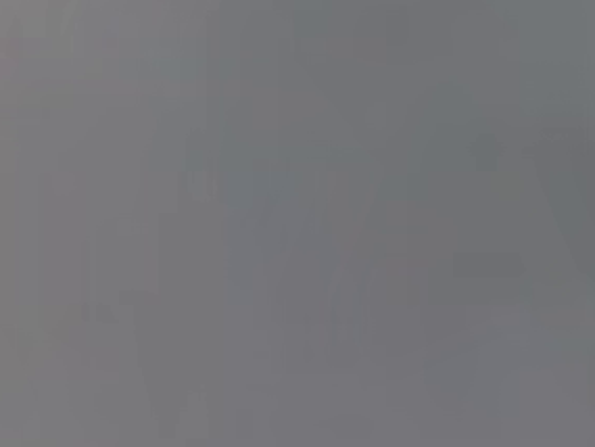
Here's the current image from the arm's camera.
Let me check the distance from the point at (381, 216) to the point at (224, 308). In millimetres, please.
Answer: 61
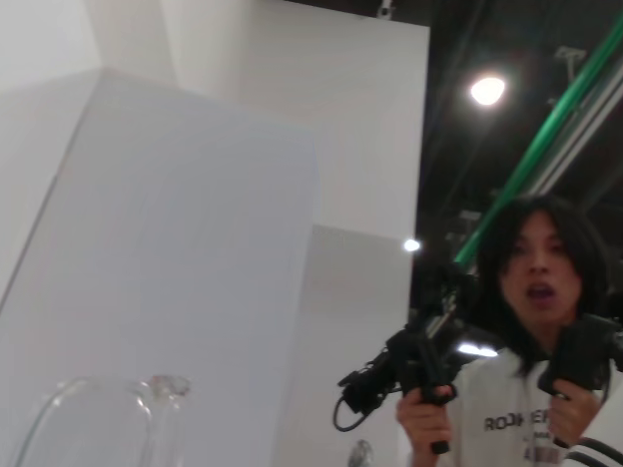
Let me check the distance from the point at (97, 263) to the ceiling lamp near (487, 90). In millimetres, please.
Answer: 3562
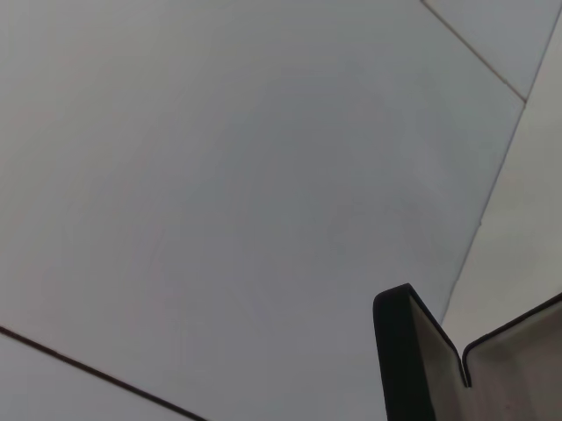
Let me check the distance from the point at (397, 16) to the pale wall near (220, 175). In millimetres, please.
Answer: 219
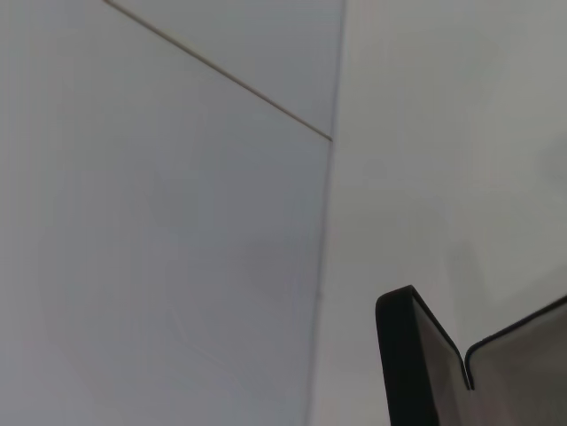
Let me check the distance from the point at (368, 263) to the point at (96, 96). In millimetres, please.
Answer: 225
